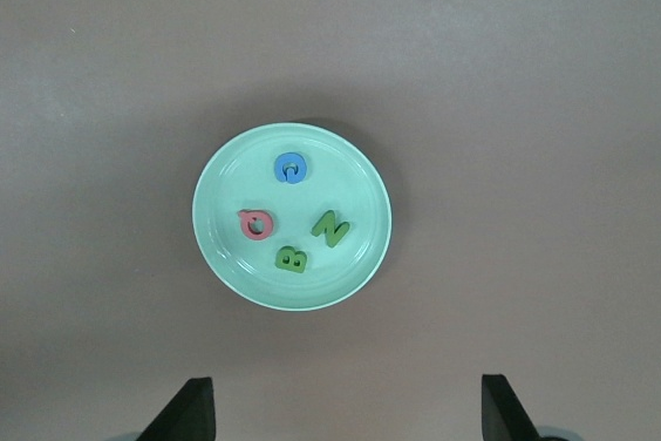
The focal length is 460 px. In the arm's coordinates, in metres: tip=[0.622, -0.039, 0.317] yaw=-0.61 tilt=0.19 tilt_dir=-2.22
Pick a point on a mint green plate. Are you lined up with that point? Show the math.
Mint green plate: pixel (342, 182)
Going straight down, the gripper lands at: (365, 186)
Offset right in the picture ~ -0.023 m
Offset up in the picture ~ 0.003 m
Picture right, in the arm's axes = (cos(yaw), sin(yaw)) = (cos(-0.61), sin(-0.61)) = (0.820, -0.573)
Picture up, in the arm's axes = (-sin(yaw), cos(yaw)) = (0.573, 0.820)
Move = offset right * picture right + offset up * picture up = -0.023 * (0.820, -0.573) + 0.003 * (0.573, 0.820) = (-0.017, 0.016) m
Target = tip + move = (0.622, -0.039) + (-0.017, 0.016) = (0.605, -0.023) m
Distance to move = sqrt((-0.017)**2 + 0.016**2) = 0.023 m
Lined up (within 0.02 m)? 0.023 >= 0.02, so no
